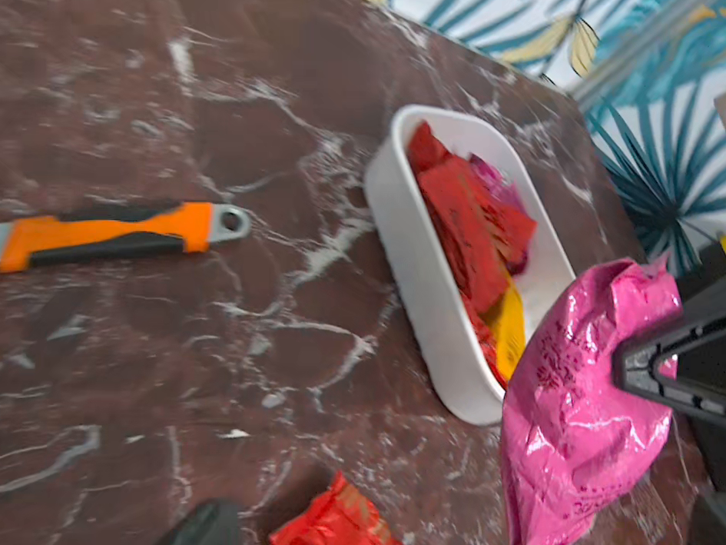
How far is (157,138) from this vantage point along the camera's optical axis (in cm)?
35.3

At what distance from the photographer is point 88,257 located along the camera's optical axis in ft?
0.963

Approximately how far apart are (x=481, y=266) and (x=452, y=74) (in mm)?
312

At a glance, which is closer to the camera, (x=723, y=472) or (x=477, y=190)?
(x=477, y=190)

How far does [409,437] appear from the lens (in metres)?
0.361

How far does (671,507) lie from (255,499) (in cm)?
43.1

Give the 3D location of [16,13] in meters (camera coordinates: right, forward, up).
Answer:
(-0.198, 0.336, 0.144)

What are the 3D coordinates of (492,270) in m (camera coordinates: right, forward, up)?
(0.102, 0.391, 0.002)

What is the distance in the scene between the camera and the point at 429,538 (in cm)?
33.9

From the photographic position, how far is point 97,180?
321 mm

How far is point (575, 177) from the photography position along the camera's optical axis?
68.7cm

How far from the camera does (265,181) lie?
38.5 centimetres

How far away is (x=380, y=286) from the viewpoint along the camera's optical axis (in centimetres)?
40.2

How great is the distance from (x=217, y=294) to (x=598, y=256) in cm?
48.9

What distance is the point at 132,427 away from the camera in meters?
0.281

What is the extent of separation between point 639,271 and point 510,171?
1.039 ft

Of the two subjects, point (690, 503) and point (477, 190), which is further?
point (690, 503)

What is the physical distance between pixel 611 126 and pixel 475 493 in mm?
686

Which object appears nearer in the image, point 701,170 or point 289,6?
point 289,6

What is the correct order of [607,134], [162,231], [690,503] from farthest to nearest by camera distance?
[607,134] > [690,503] > [162,231]

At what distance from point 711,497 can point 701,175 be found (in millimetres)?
786

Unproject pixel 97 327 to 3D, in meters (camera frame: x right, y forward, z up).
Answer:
(-0.127, 0.291, -0.023)

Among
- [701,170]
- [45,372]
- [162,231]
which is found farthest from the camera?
[701,170]
